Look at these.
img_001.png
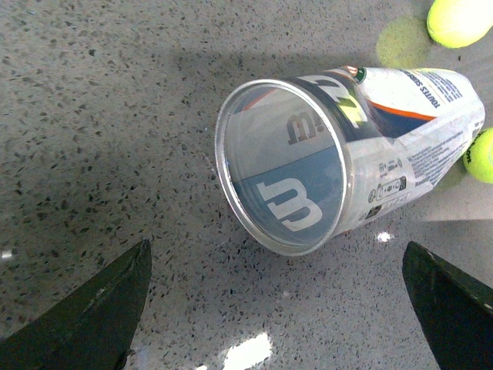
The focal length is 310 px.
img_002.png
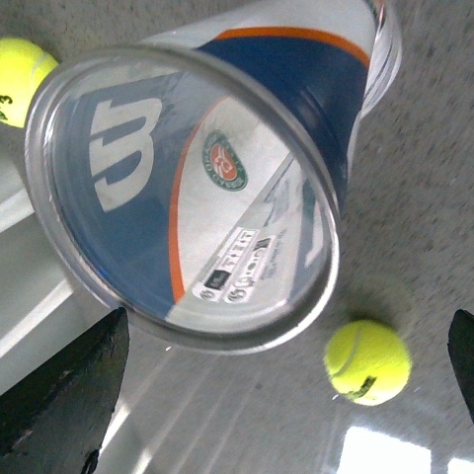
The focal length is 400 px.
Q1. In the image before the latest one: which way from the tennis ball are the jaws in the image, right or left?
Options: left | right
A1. left

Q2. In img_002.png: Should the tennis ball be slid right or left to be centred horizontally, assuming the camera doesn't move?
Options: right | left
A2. right

